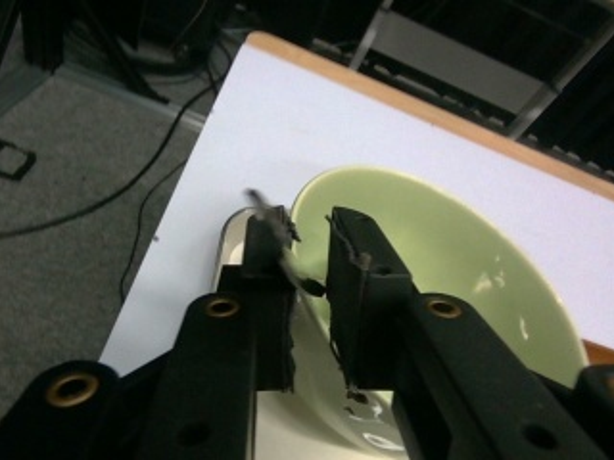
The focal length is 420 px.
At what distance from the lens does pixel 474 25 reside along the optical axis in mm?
1705

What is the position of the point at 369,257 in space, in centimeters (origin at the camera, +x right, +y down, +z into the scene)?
(1.2, 0.5, 8.2)

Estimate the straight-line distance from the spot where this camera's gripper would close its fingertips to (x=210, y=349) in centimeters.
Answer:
5.5

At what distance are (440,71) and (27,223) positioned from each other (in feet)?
5.035

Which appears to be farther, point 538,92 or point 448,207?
point 538,92

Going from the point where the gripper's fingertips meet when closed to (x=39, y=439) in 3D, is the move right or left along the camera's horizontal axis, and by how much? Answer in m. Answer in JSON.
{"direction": "left", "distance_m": 0.031}

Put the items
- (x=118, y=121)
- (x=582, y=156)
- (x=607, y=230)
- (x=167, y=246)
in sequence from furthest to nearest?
(x=582, y=156)
(x=118, y=121)
(x=607, y=230)
(x=167, y=246)

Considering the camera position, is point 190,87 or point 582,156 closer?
point 190,87

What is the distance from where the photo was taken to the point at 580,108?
218.2 centimetres

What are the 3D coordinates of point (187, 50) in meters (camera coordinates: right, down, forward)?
(-0.416, -0.621, 1.407)

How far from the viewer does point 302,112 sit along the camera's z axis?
1.090 feet

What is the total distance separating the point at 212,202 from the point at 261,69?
0.174 m

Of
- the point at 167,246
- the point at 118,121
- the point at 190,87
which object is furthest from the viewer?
the point at 190,87

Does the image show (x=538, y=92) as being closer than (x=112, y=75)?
No

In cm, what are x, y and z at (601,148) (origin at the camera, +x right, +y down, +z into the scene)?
(154.6, -43.1, 233.7)

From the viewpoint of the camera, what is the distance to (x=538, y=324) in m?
0.178

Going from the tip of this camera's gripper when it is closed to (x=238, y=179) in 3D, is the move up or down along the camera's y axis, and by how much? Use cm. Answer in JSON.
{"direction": "up", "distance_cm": 3.8}

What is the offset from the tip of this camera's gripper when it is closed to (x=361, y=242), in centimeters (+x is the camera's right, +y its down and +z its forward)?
(1.2, -0.5, -2.6)

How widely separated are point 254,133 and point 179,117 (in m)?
1.041

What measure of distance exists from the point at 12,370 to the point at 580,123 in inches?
101.36

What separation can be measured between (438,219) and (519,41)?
1865mm

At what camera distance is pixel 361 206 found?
0.194 metres

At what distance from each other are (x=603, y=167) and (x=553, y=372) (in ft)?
9.003

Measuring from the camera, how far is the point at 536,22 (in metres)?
1.672

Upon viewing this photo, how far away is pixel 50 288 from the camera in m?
0.763

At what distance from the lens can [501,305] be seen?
0.192 m

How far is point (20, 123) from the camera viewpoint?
0.983 metres
